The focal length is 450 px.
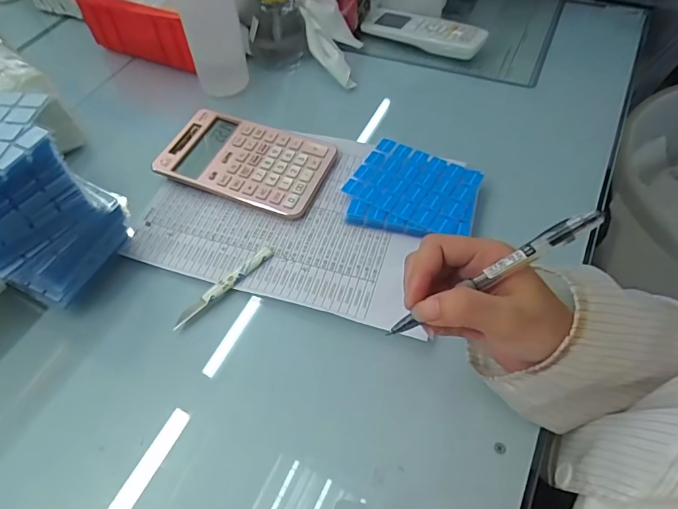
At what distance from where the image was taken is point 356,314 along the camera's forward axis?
1.242 feet

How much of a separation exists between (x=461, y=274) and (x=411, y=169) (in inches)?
7.40

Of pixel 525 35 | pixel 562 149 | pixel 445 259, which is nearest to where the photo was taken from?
pixel 445 259

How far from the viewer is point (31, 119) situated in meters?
0.316

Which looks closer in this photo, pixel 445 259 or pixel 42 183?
pixel 445 259

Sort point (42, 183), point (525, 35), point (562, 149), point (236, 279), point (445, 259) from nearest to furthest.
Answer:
point (445, 259) → point (42, 183) → point (236, 279) → point (525, 35) → point (562, 149)

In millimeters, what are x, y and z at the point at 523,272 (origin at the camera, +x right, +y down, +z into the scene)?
(109, 11, 280)

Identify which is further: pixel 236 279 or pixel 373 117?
pixel 373 117

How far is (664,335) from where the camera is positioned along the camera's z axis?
0.308 metres

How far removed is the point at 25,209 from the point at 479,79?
1.658 feet

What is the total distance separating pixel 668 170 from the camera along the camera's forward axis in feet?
3.184

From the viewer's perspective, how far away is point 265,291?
0.393 metres

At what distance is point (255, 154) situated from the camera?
1.555ft

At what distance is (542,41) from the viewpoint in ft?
1.924

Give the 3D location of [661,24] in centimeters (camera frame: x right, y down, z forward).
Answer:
(40.7, -29.2, 61.6)

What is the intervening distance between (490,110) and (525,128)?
0.066m

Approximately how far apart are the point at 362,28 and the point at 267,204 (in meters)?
0.325

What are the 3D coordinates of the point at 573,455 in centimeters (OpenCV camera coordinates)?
(15.9, 13.7, 32.5)

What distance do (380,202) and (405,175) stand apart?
0.043 metres

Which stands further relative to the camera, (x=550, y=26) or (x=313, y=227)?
(x=550, y=26)

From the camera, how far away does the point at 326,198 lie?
17.80 inches

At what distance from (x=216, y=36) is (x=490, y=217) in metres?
0.476

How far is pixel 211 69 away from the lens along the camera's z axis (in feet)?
1.799
